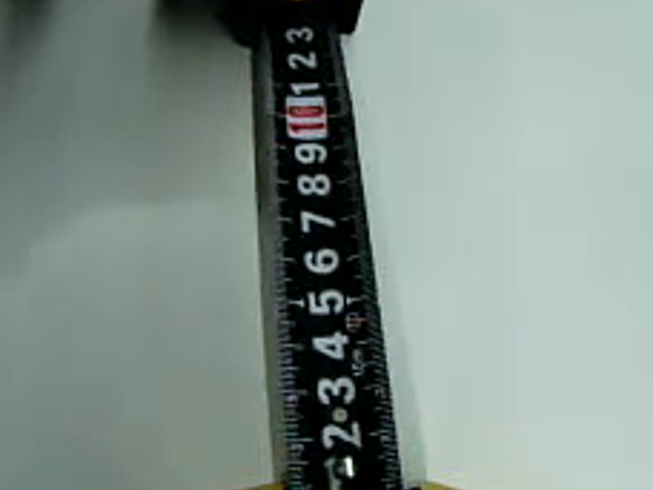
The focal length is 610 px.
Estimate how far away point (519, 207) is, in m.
0.16
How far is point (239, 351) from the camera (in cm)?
14.4
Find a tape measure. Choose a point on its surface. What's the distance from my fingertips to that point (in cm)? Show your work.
Where the fingertips would meet: pixel (369, 461), depth ≈ 12.5 cm
Tape measure: pixel (342, 477), depth ≈ 10.6 cm
Forward = object depth − fingertip depth = 10.6 − 12.5 = -1.9 cm
Right of the fingertips ≈ -0.6 cm
Down from the fingertips ≈ -0.6 cm
Distance = √(forward² + right² + down²) = √((-1.9)² + (-0.6)² + (-0.6)²) = 2.1 cm
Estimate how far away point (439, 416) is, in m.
0.14
